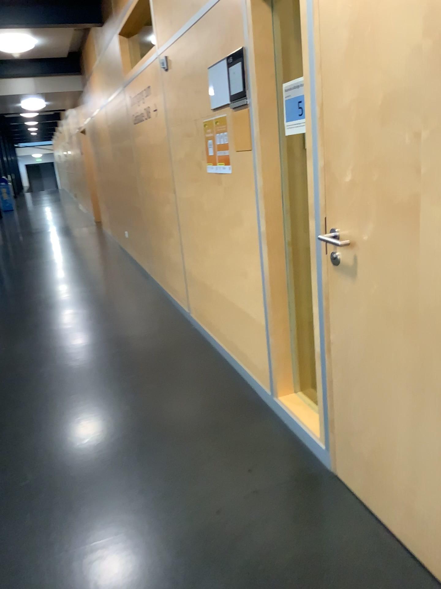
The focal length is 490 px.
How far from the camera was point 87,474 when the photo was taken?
2227mm

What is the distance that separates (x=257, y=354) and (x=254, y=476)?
0.76 m

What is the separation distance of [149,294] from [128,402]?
215 cm

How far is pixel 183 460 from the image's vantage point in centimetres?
228

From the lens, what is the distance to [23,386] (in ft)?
10.5

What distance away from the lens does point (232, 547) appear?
5.72 ft

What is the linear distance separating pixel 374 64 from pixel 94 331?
127 inches

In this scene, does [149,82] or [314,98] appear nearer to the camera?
[314,98]

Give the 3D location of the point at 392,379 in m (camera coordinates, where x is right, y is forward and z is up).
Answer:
(0.56, 1.56, -0.29)

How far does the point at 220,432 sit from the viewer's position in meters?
2.47

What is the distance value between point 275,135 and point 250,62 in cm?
34

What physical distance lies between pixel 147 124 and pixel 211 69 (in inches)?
77.5

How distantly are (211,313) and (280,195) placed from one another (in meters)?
1.28

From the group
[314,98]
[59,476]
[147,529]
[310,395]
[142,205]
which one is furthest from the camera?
[142,205]

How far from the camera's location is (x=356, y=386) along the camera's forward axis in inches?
70.7

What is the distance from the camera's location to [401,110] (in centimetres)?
130

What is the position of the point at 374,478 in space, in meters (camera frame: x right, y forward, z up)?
(0.56, 1.77, -0.69)

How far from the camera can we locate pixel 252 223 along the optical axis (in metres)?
2.44

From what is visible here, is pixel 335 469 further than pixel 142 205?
No

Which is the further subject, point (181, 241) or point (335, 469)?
point (181, 241)

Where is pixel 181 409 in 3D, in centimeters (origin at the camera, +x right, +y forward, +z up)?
(-21, 273, -68)

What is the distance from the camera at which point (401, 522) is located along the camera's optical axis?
65.2 inches

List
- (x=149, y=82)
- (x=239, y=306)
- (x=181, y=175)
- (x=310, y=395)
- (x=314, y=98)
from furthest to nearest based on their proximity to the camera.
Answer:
1. (x=149, y=82)
2. (x=181, y=175)
3. (x=239, y=306)
4. (x=310, y=395)
5. (x=314, y=98)
